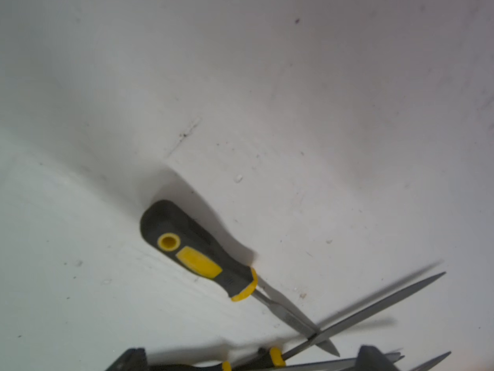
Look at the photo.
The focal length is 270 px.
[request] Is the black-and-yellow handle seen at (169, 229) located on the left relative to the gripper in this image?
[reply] yes
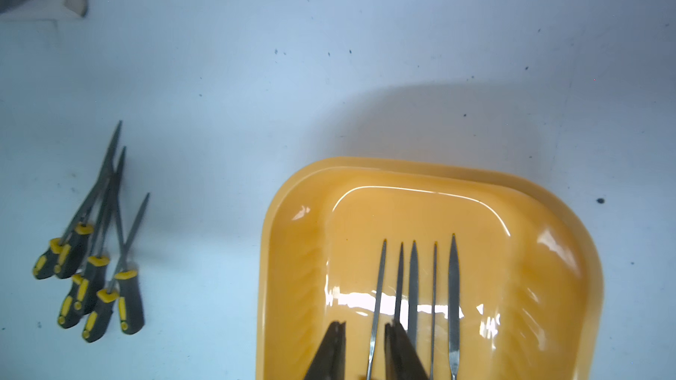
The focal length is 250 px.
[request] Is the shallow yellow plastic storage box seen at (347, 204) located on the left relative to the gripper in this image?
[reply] yes
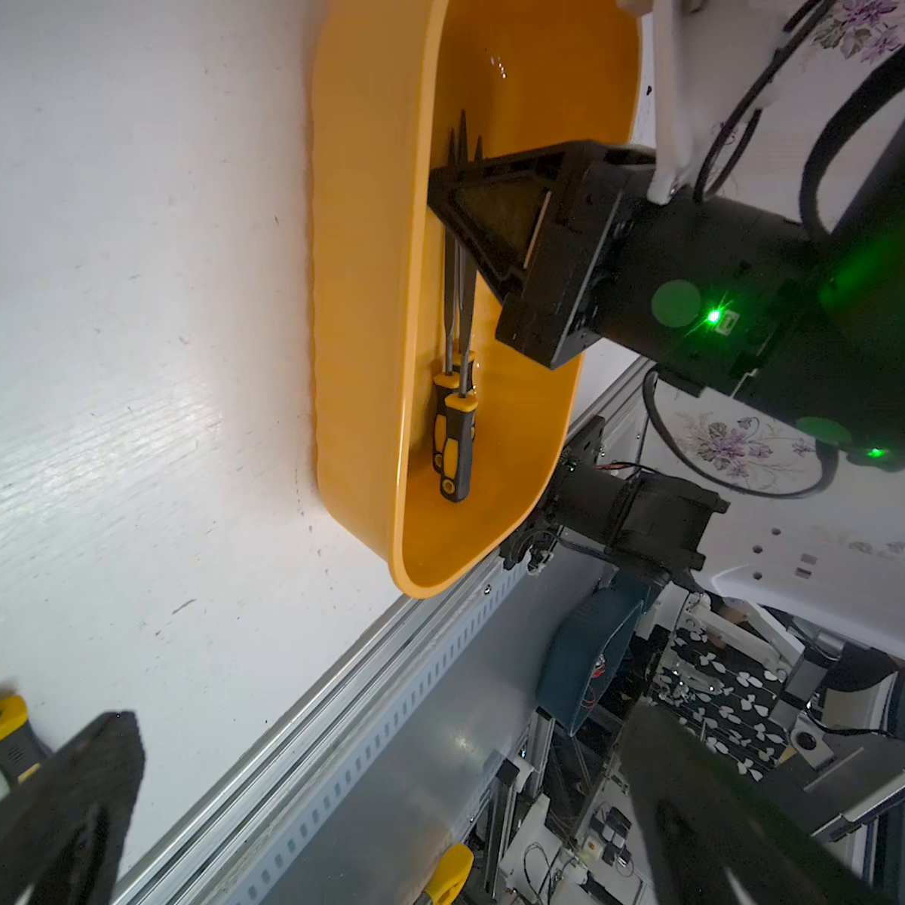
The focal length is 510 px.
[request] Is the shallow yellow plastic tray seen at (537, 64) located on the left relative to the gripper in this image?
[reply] no
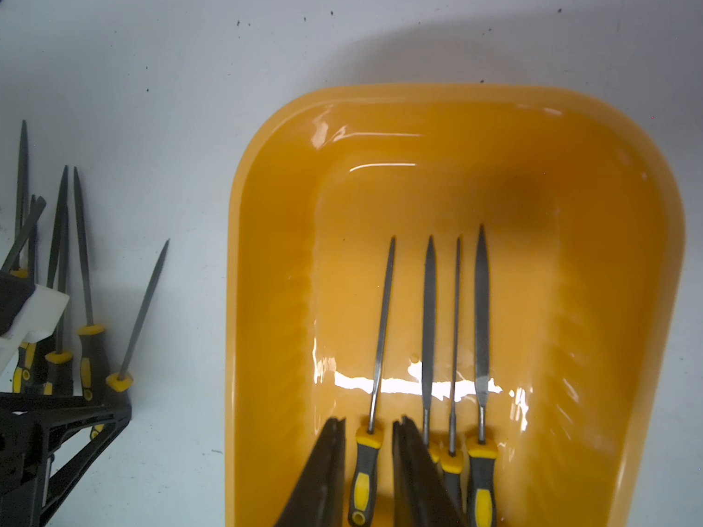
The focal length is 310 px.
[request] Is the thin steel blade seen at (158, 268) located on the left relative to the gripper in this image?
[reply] yes
